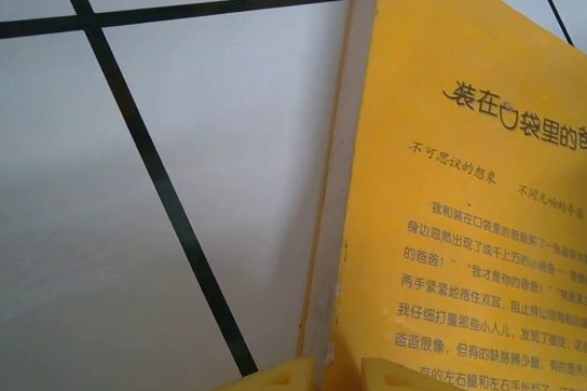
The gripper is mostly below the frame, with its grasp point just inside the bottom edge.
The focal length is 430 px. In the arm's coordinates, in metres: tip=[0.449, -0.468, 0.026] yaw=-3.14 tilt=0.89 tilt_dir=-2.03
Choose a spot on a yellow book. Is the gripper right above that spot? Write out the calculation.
Yellow book: pixel (507, 232)
Where the gripper would land: (338, 378)
Gap right in the picture ≈ 0.053 m
Gap up in the picture ≈ 0.039 m
Picture right, in the arm's axes = (cos(yaw), sin(yaw)) = (cos(-3.14), sin(-3.14)) = (-1.000, -0.002)
Picture up, in the arm's axes = (-sin(yaw), cos(yaw)) = (0.002, -1.000)
Move = gap right × picture right + gap up × picture up = 0.053 × (-1.000, -0.002) + 0.039 × (0.002, -1.000) = (-0.053, -0.039) m
Goal = tip + move = (0.449, -0.468) + (-0.053, -0.039) = (0.396, -0.507) m
Length of the move = √((-0.053)² + (-0.039)²) = 0.066 m
Lined up (within 0.02 m)? 0.066 ≥ 0.02, so no
